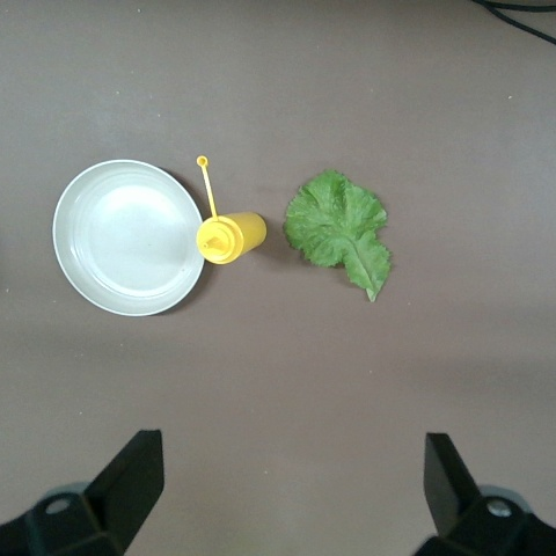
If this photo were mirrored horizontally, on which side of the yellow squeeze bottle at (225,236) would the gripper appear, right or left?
left
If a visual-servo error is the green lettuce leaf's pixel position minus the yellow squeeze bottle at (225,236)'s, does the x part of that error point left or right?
right
